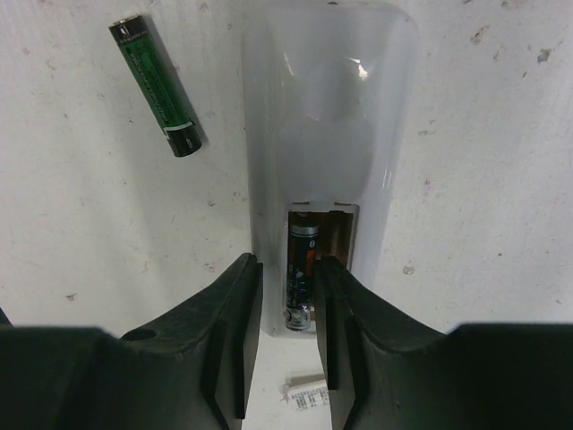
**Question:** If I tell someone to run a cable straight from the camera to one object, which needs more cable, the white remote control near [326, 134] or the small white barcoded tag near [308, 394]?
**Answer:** the small white barcoded tag

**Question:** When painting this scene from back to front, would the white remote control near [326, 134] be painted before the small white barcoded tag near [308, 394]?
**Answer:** no

